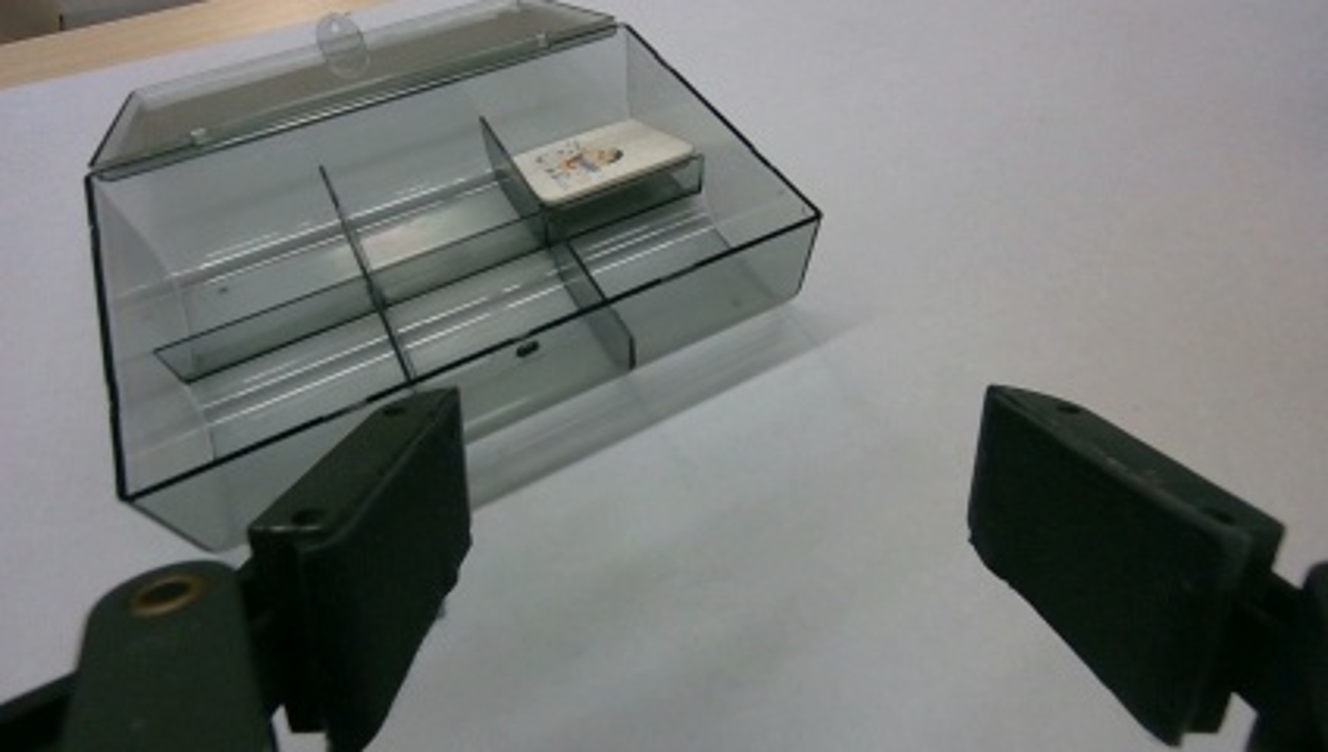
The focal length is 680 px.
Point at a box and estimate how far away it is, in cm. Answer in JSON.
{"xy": [302, 180], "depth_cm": 23.6}
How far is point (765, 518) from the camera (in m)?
0.19
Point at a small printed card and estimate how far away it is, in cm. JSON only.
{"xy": [615, 151], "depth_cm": 25.0}
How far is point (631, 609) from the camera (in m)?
0.18
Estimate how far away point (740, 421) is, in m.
0.21
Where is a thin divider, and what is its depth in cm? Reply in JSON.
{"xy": [349, 227], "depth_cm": 23.7}
